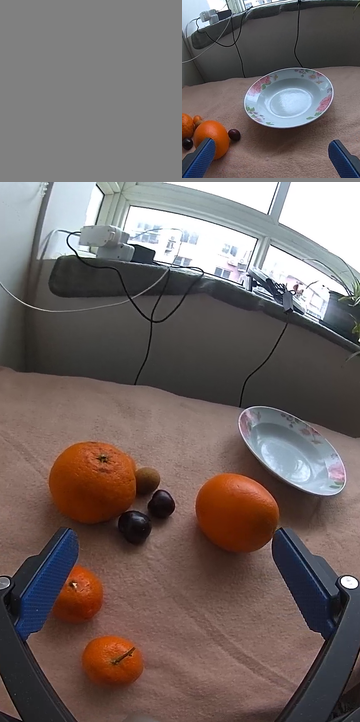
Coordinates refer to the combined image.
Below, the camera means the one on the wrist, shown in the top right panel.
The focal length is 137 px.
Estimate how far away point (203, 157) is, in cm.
8.5
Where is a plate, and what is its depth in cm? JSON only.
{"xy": [326, 97], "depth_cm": 23.7}
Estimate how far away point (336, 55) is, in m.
0.454
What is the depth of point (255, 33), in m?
0.455
